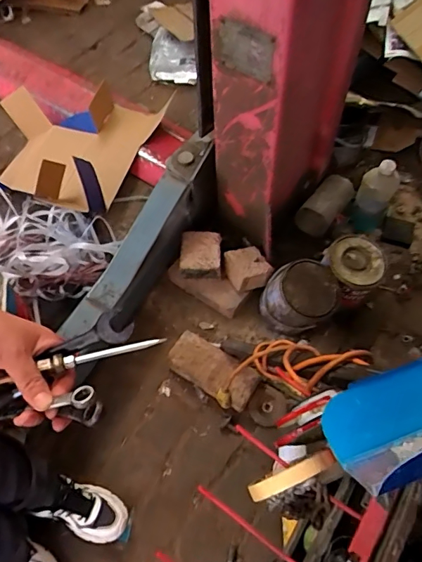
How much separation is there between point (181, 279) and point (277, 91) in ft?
1.89

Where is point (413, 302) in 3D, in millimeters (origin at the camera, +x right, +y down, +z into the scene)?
(559, 59, 1238)

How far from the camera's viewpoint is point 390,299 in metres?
1.26

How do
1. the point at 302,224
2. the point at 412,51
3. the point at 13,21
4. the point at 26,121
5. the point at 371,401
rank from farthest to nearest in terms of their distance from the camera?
the point at 13,21 → the point at 26,121 → the point at 412,51 → the point at 302,224 → the point at 371,401

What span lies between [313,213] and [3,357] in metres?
1.01

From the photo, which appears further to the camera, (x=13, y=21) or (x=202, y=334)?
(x=13, y=21)

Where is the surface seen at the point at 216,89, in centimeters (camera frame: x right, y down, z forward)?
(1.1, -40.7, 95.3)

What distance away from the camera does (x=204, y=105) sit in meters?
1.07

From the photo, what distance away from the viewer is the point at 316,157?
1.18 metres

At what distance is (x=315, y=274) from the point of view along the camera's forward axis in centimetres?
111.7

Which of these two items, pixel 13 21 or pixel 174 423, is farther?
pixel 13 21

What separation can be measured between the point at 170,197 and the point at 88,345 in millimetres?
811

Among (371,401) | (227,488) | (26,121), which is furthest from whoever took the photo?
(26,121)

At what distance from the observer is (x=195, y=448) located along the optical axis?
3.594ft

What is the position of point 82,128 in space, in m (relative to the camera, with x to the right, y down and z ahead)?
(-0.437, -0.519, 1.531)

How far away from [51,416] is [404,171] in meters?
1.38

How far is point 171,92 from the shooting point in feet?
5.49

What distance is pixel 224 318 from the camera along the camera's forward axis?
47.81 inches

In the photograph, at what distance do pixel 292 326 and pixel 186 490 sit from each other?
1.522 ft

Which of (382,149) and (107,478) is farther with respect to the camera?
(382,149)

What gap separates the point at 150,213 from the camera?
3.921 ft

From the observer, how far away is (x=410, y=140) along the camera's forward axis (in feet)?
4.83

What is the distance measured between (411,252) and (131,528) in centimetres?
105.0
